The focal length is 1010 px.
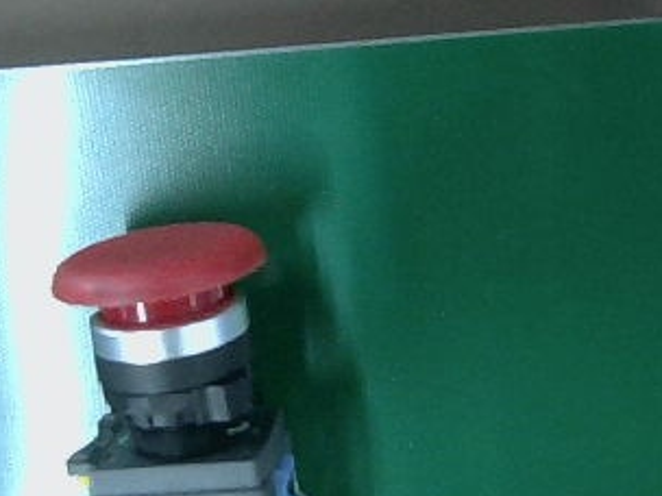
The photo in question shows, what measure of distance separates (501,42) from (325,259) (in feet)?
0.179

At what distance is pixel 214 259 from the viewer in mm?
182

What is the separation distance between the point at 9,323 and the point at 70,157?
0.125 ft

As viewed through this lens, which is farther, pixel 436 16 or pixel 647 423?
pixel 436 16

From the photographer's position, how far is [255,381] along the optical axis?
0.208 metres

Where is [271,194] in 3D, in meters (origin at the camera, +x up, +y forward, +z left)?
(0.011, 0.202, 0.012)

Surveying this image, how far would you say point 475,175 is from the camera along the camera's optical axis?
0.643ft

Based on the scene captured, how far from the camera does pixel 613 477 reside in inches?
7.95

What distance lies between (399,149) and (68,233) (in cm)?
7.0

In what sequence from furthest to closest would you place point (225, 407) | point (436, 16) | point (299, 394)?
point (436, 16) > point (299, 394) > point (225, 407)

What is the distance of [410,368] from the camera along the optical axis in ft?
0.669

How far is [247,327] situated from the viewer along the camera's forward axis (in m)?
0.191

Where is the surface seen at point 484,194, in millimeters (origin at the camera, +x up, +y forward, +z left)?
(10, 196, -30)

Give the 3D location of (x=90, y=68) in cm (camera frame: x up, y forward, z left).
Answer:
(3.6, 20.1, 4.8)

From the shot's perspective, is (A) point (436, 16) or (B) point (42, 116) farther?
(A) point (436, 16)

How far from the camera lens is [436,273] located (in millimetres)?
200

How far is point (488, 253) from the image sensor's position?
0.198m

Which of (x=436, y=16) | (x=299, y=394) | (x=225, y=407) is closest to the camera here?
(x=225, y=407)

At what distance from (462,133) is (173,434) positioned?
7.8 centimetres

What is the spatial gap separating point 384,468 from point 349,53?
84 mm

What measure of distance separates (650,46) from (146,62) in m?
0.096

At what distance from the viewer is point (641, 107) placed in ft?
0.622
